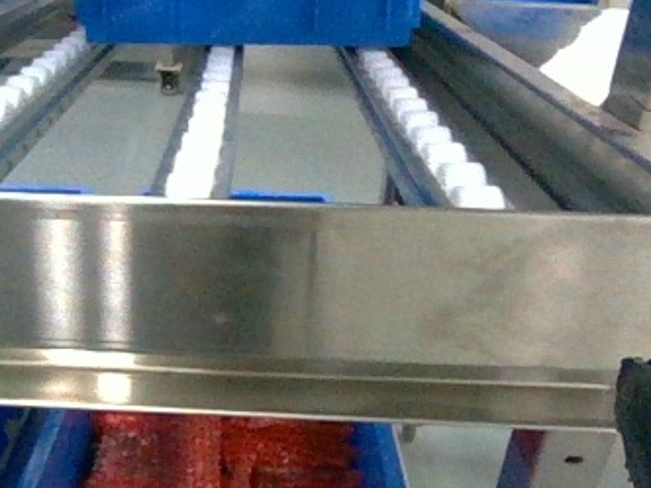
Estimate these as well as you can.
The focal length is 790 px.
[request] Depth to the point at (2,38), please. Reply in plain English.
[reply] Somewhere near 72.2 centimetres.
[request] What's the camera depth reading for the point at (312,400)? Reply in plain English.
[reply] The depth is 33.5 centimetres.
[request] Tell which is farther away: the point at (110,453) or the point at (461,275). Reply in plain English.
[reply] The point at (110,453) is farther.
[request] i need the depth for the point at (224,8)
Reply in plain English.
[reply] The point at (224,8) sits about 72.6 centimetres away.
